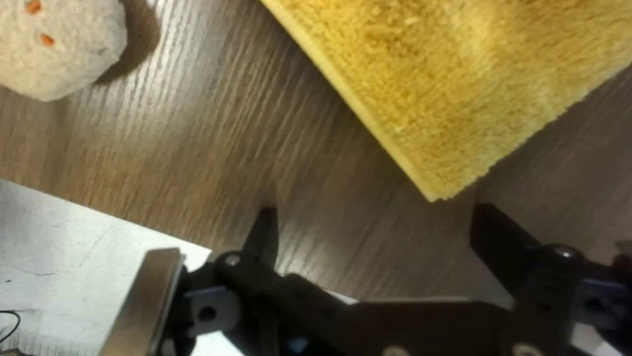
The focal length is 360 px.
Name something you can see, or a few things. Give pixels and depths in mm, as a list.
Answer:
- stone (54, 47): 107 mm

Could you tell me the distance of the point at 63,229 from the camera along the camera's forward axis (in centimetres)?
90.4

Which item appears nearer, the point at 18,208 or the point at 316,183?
the point at 316,183

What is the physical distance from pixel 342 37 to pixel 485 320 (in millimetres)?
94

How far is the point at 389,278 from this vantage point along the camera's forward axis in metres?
0.172

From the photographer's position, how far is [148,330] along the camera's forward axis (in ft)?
0.268

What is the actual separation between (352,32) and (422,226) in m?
0.088

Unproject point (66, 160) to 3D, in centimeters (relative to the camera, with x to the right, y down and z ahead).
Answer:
(-9.9, -0.7, 14.4)

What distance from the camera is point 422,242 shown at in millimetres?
165

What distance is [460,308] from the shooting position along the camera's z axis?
8.7cm

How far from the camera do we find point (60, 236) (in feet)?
2.990

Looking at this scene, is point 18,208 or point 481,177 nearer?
point 481,177

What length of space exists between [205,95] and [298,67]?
36 millimetres

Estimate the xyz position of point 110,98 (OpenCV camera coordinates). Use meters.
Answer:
(-0.077, -0.030, 0.135)

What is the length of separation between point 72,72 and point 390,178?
0.118 metres

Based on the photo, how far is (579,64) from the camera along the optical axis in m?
0.125

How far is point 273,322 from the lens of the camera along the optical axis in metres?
0.090

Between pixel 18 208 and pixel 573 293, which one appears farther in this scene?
pixel 18 208
